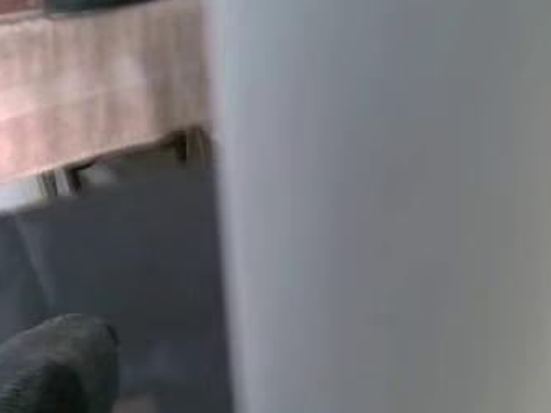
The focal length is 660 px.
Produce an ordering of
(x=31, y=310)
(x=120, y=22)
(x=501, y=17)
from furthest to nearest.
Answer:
(x=120, y=22), (x=31, y=310), (x=501, y=17)

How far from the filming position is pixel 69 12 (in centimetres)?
88.4

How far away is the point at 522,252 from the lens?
46mm

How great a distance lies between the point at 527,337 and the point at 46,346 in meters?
0.054

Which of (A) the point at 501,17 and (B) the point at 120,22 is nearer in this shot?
(A) the point at 501,17

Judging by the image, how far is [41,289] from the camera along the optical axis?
0.327 m

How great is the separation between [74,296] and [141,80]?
68.0 cm

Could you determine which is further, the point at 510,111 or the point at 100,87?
the point at 100,87

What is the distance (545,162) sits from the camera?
0.044 m

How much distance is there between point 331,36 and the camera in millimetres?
42

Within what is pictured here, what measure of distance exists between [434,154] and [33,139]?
0.966 meters

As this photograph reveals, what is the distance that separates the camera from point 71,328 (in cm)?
8.6

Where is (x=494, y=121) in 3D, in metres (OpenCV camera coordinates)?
(0.014, -0.005, 0.043)

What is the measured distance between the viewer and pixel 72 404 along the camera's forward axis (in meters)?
0.074

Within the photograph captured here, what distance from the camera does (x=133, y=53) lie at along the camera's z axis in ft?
3.066

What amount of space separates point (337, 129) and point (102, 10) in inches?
36.30

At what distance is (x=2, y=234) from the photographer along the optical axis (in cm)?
36.7

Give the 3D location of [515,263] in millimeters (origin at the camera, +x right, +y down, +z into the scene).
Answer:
(17, 4, 47)

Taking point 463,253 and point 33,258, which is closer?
point 463,253

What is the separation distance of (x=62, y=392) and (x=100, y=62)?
908 millimetres

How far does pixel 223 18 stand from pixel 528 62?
20mm

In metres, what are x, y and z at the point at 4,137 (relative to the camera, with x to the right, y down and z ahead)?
(-0.380, -0.095, 0.923)

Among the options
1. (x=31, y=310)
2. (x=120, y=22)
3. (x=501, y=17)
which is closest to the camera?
(x=501, y=17)
